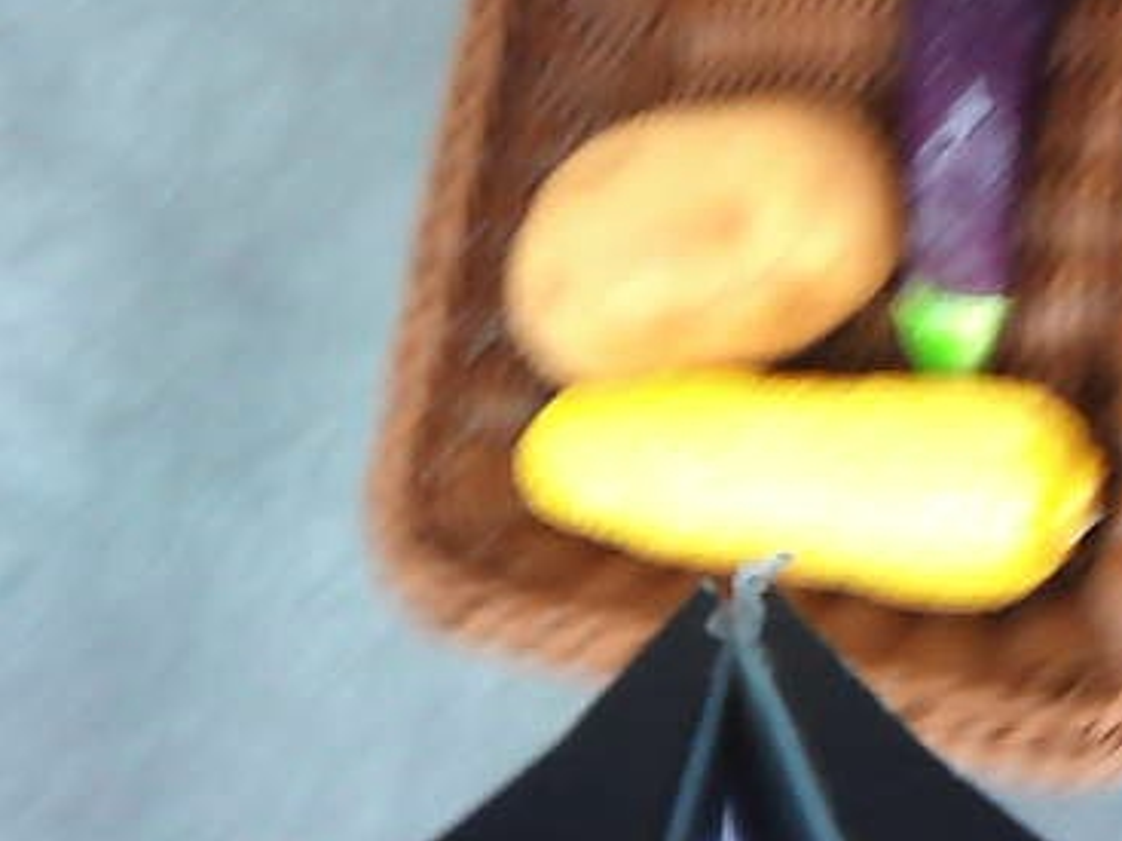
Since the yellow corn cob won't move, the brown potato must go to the right in the image to meet it.
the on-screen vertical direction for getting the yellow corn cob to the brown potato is up
